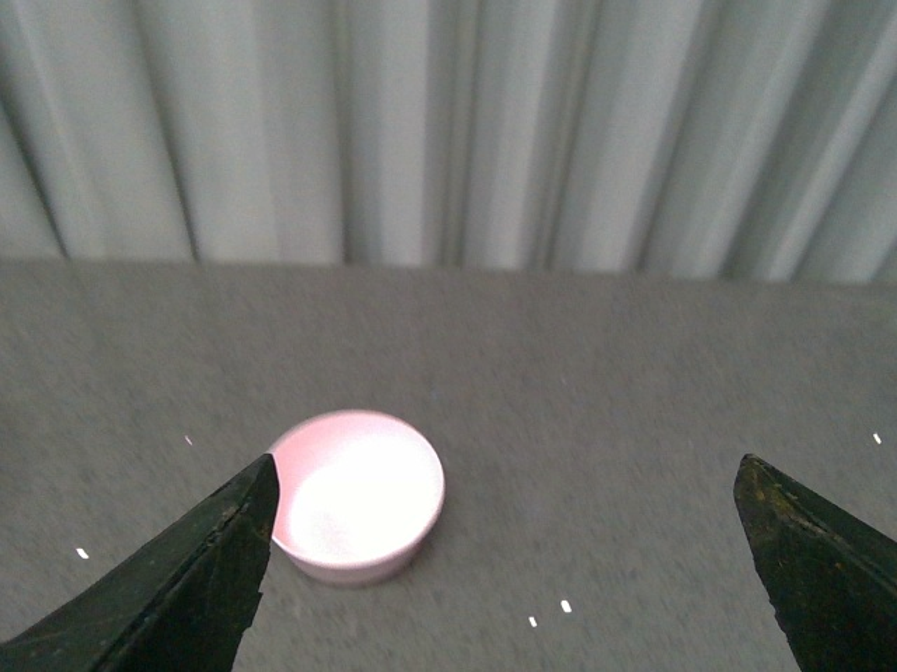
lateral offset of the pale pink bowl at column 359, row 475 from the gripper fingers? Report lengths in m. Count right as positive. -0.078
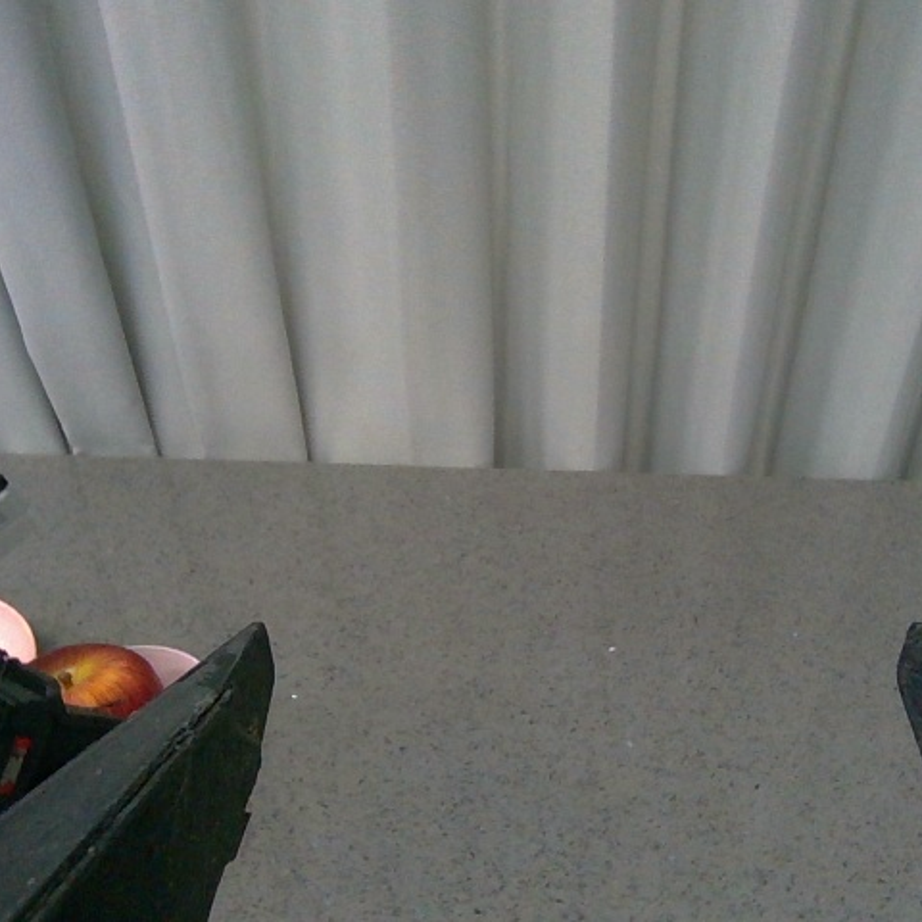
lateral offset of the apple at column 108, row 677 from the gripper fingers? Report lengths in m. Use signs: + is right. -0.205
